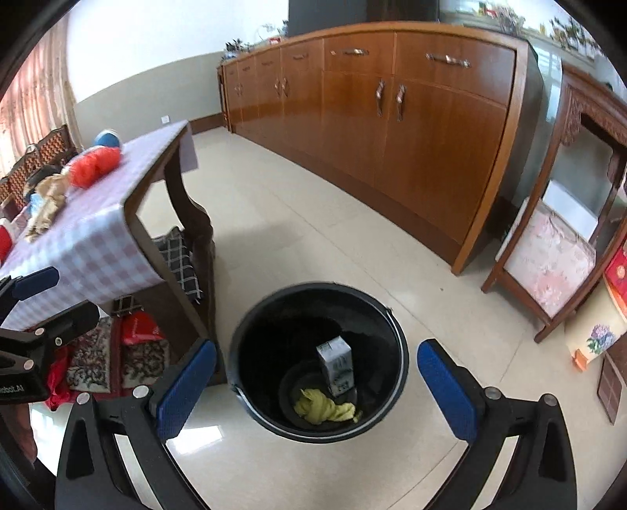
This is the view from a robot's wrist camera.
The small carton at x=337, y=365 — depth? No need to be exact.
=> 42 centimeters.
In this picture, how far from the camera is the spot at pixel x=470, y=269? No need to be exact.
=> 74 centimeters.
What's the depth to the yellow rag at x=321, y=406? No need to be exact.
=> 41 centimeters.
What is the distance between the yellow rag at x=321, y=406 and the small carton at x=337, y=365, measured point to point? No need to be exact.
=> 9 centimeters.
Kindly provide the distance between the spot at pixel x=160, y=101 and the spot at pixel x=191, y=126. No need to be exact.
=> 52 centimeters.
